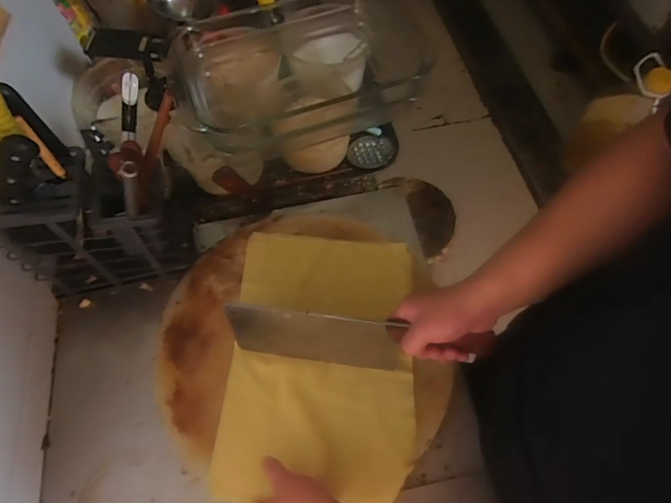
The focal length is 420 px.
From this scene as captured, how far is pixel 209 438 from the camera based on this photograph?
0.56 m

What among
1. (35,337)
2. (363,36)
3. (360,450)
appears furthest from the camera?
(363,36)

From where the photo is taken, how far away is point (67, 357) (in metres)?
0.65

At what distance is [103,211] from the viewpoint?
542mm

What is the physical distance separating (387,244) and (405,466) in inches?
12.58

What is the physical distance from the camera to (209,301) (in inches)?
25.45

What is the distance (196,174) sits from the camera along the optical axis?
0.70 metres

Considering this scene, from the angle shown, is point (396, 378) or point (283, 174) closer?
point (396, 378)

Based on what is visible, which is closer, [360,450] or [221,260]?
[360,450]

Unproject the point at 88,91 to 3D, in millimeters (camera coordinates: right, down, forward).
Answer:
(-458, -296, 775)

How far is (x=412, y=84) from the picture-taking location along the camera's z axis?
61.6cm

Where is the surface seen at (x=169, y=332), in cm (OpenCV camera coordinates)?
(-24.6, 12.1, 62.2)

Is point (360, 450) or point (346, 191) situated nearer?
point (360, 450)

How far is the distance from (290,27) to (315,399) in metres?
0.61

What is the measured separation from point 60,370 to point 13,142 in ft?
1.22

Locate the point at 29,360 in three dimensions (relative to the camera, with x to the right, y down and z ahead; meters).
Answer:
(-0.436, 0.155, 0.596)

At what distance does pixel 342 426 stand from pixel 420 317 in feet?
0.65

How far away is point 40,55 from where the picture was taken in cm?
66.0

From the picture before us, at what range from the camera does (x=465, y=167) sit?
194.7 centimetres

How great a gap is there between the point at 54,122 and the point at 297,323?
0.54 meters

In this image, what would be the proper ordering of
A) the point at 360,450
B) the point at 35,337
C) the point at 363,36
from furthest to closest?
the point at 363,36 > the point at 35,337 > the point at 360,450

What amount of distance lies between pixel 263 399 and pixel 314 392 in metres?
0.07

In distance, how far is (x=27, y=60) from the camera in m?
0.63
